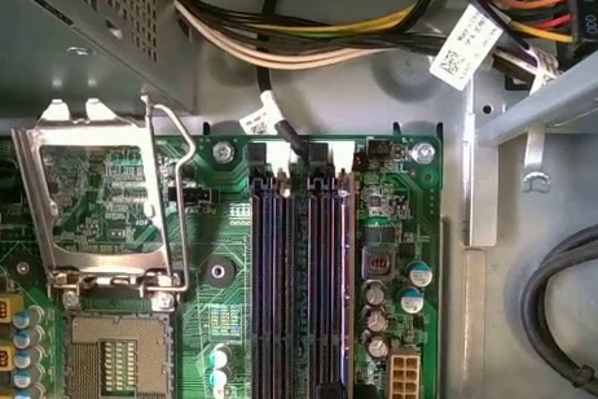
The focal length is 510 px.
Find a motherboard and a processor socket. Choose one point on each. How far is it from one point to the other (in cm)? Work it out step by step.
Motherboard: at (67, 301), depth ≈ 19.0 cm
Processor socket: at (119, 367), depth ≈ 19.1 cm
Offset in the image plane ≈ 3.1 cm
Depth offset = 19.1 − 19.0 = 0.1 cm
Total distance = √(offset in the image plane² + depth offset²) = √(3.1² + 0.1²) = 3.1 cm
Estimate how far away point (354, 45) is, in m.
0.184
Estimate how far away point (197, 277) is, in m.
0.189
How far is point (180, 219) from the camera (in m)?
0.176
